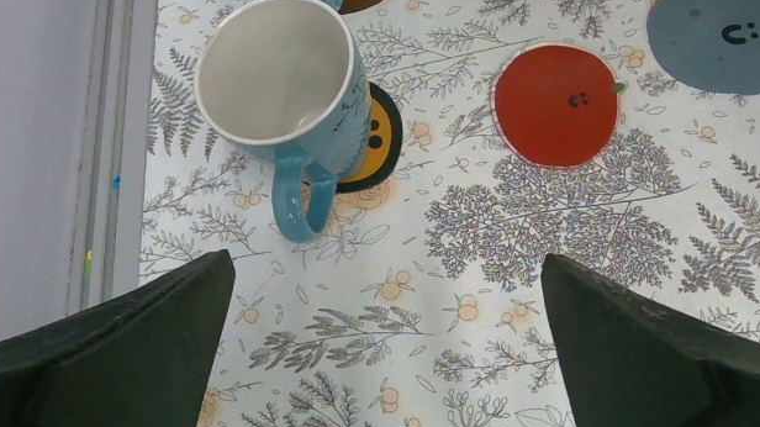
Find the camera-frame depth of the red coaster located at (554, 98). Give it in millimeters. 341
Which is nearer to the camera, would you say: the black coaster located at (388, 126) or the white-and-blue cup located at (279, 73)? white-and-blue cup
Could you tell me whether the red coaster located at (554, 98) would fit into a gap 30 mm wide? Nope.
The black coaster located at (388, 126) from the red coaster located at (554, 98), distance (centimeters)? 11
